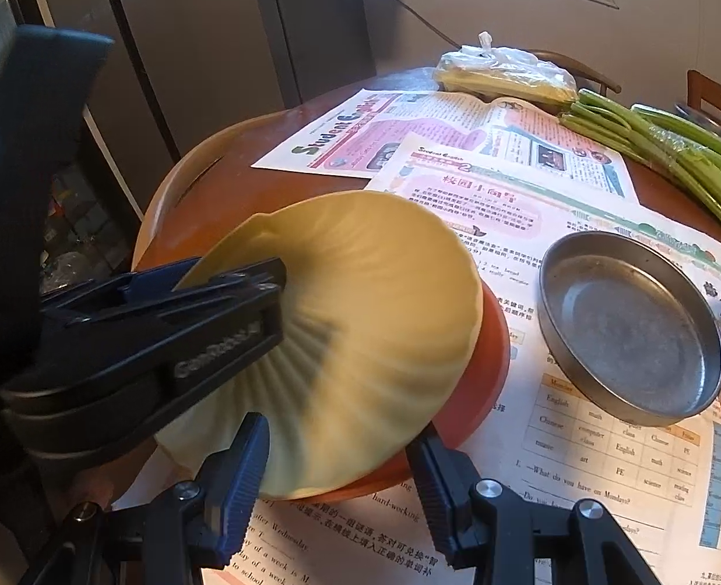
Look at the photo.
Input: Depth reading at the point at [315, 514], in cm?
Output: 12.9 cm.
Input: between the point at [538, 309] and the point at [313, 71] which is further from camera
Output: The point at [313, 71].
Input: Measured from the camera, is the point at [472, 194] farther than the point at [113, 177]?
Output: No.
